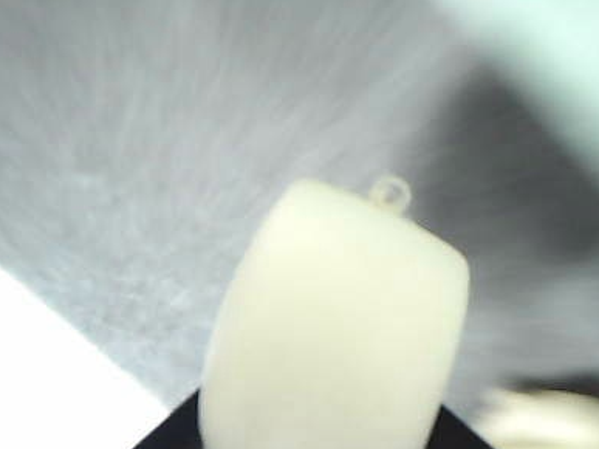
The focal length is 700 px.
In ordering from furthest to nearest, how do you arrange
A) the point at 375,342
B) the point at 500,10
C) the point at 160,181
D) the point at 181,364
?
the point at 181,364 → the point at 160,181 → the point at 500,10 → the point at 375,342

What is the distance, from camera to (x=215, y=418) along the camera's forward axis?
9.6 cm

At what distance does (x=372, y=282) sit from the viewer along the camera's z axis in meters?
0.095

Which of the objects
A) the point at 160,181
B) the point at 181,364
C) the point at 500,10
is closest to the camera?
the point at 500,10

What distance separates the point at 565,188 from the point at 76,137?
5.15 inches

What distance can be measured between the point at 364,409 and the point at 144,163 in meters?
0.121

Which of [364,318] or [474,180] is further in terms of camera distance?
[474,180]

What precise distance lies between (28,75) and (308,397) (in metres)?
0.139

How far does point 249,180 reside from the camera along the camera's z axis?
19.0 cm

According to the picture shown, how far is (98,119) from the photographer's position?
0.630 ft

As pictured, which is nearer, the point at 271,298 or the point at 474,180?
the point at 271,298

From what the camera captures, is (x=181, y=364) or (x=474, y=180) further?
(x=181, y=364)

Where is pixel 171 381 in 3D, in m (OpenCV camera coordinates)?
(-0.040, 0.049, 0.218)

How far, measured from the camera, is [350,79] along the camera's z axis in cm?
17.5

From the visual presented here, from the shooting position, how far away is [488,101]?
0.169m

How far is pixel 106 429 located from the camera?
230 mm

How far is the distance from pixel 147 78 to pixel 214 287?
0.203ft

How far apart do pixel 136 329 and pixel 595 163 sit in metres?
0.137

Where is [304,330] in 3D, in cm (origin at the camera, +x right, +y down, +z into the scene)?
(0.1, 1.4, 9.3)

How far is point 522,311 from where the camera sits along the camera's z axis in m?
0.188

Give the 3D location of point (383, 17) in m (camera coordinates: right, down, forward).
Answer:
(0.020, -0.049, 0.167)

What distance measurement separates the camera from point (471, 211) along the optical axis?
181 millimetres
